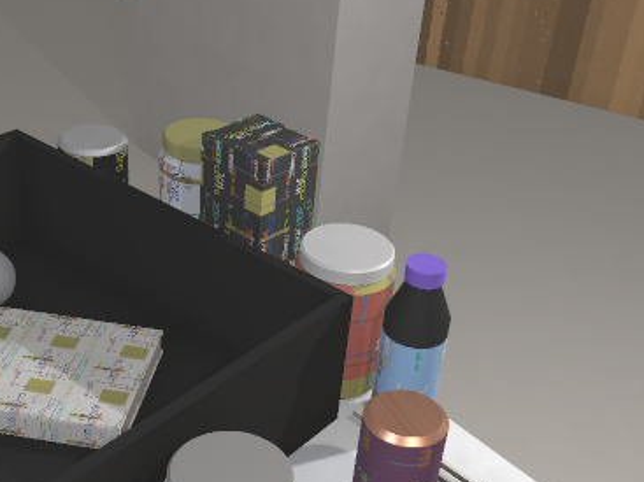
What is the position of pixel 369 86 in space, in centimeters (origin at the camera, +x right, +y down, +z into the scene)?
(10.3, -33.7, 217.6)

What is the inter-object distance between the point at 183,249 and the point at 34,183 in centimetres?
19.9

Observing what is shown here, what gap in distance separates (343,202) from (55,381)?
5.133 feet

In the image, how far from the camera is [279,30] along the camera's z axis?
2.17 m

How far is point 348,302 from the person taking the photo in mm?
729

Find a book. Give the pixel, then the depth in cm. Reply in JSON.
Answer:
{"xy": [30, 372], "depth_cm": 76.6}

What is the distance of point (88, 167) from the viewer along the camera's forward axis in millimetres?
874

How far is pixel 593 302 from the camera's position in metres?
2.29

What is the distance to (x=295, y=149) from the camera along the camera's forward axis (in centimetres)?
79.5

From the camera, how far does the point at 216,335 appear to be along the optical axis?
2.743 feet

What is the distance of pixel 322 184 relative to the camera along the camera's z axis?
7.257 feet

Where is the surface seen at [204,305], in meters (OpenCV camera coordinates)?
(-0.100, 0.055, 0.832)

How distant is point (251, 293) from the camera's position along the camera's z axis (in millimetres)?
788

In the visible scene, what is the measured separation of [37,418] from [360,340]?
25.7cm
